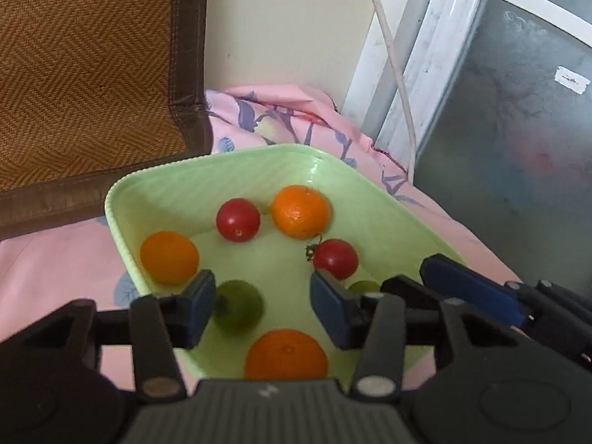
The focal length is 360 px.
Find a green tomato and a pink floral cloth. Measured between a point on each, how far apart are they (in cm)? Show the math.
Green tomato: at (242, 307), depth ≈ 19.1 cm
Pink floral cloth: at (14, 287), depth ≈ 17.4 cm
Difference in the image plane ≈ 13.8 cm
Depth difference = 19.1 − 17.4 = 1.7 cm
Total distance = √(difference in the image plane² + depth difference²) = √(13.8² + 1.7²) = 13.9 cm
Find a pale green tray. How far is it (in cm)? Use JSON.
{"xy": [382, 197], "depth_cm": 24.4}
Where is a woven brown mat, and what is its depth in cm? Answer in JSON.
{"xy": [25, 34], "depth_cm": 20.3}
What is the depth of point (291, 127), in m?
0.405
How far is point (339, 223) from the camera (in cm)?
26.7
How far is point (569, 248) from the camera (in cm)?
30.4
